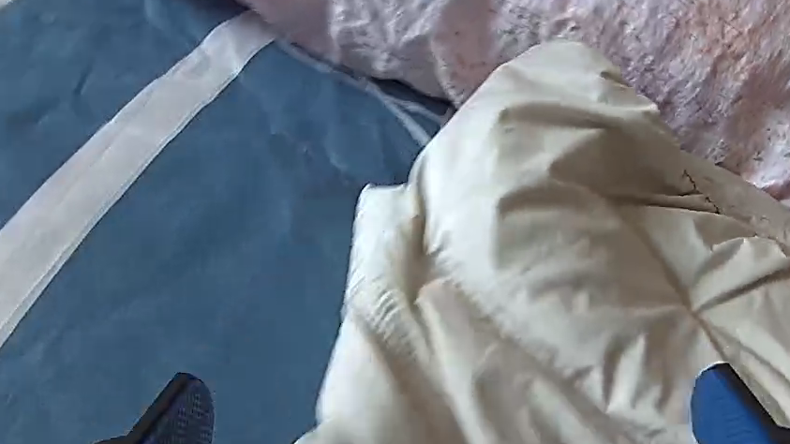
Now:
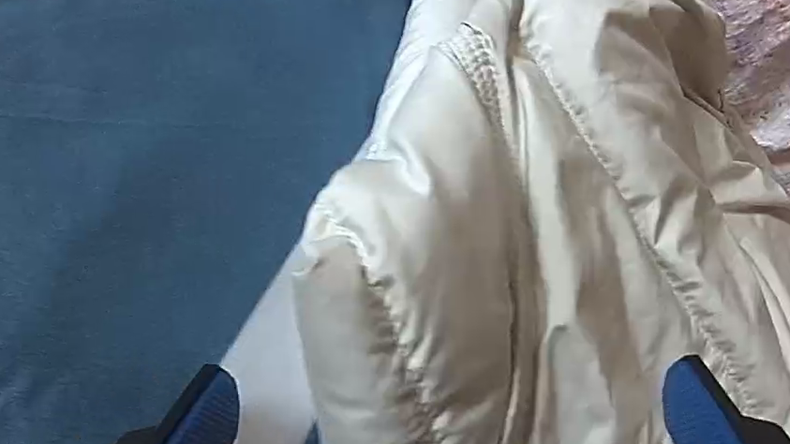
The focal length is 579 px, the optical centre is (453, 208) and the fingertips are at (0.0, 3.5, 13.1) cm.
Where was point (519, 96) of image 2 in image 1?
[428, 329]
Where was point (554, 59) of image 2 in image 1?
[464, 266]
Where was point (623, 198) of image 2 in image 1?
[562, 377]
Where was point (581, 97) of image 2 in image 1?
[496, 298]
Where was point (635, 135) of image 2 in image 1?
[556, 315]
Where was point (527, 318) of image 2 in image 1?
out of view
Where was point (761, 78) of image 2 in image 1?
[738, 125]
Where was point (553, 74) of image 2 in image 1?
[467, 281]
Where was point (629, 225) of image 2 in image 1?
[570, 404]
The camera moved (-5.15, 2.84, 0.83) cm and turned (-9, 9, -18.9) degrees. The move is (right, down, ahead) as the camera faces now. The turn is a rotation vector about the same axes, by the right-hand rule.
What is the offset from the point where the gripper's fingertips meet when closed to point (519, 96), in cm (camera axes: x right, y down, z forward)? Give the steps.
Same point in image 1: (428, 329)
Lens distortion: small
Without the rotation = (428, 329) rotated by (9, -9, 18.9) degrees = (315, 210)
Disparity in x = 315 - 519 = -204 px
Pixels from centre = 315 - 453 = -138 px
Depth = (focal length * move right - pixels from centre * move ahead) / disparity = (579 * (-5.15) - (-138) * 0.83) / (-204) = (-2981.85 - (-114.54)) / (-204) = -2867.31 / (-204) = 14.1 cm
Right of the camera = (x - centre x) * depth / focal length = (519 - 453) * 14.1 / 579 = 1.6 cm
Down from the camera = (y - centre y) * depth / focal length = (96 - 208) * 14.1 / 579 = -2.7 cm
From the fingertips = (right, down, depth) - fingertips = (1.6, -2.7, 14.1) - (0.0, 3.5, 13.1) = (1.6, -6.2, 1.0) cm
Between the fingers? no
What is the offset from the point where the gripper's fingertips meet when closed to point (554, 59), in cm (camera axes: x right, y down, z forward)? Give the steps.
Same point in image 1: (464, 266)
Lens distortion: small
Without the rotation = (464, 266) rotated by (9, -9, 18.9) degrees = (369, 162)
Disparity in x = 369 - 554 = -185 px
Pixels from centre = 369 - 453 = -84 px
Depth = (focal length * move right - pixels from centre * move ahead) / disparity = (579 * (-5.15) - (-84) * 0.83) / (-185) = (-2981.85 - (-69.72)) / (-185) = -2912.13 / (-185) = 15.7 cm
Right of the camera: about 2.8 cm
Down from the camera: about -4.2 cm
From the fingertips = (right, down, depth) - fingertips = (2.8, -4.2, 15.7) - (0.0, 3.5, 13.1) = (2.8, -7.7, 2.6) cm
Between the fingers? no
